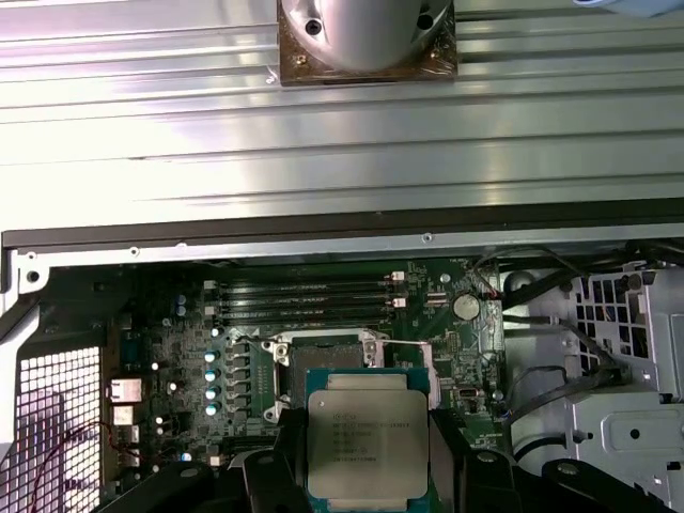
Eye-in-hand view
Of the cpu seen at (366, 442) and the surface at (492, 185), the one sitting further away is the surface at (492, 185).
